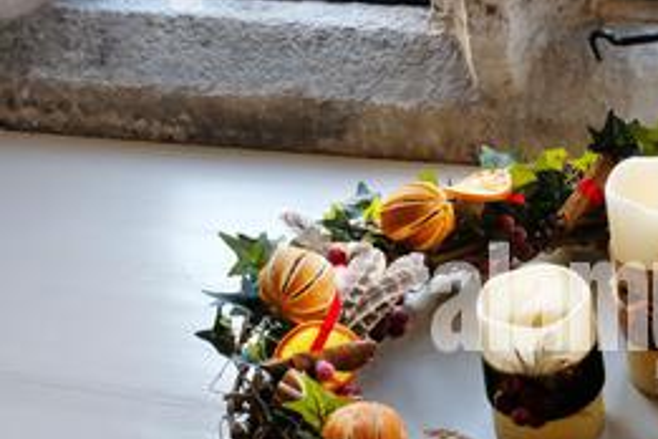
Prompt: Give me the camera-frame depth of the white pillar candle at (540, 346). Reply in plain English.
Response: The white pillar candle at (540, 346) lies at roughly 157 cm from the camera.

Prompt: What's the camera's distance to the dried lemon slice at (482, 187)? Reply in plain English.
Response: Looking through the camera, the dried lemon slice at (482, 187) is about 174 cm away.

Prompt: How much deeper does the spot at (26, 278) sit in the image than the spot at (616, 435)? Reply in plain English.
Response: The front-to-back separation from the spot at (616, 435) back to the spot at (26, 278) is 26 cm.

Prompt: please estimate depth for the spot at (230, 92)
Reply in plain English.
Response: The camera is separated from the spot at (230, 92) by 204 cm.

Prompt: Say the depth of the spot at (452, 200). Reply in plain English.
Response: From the lens, the spot at (452, 200) is about 174 cm away.

